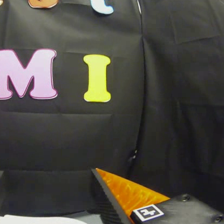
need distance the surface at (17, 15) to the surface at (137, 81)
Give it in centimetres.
Around 91 centimetres.
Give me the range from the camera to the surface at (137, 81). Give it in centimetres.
Maybe 112 centimetres.
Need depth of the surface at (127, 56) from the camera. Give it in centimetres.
Roughly 109 centimetres from the viewpoint.
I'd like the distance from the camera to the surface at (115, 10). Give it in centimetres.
Roughly 106 centimetres from the viewpoint.
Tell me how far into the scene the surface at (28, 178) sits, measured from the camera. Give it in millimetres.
Approximately 911 millimetres.
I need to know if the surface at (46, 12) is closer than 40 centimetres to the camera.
no
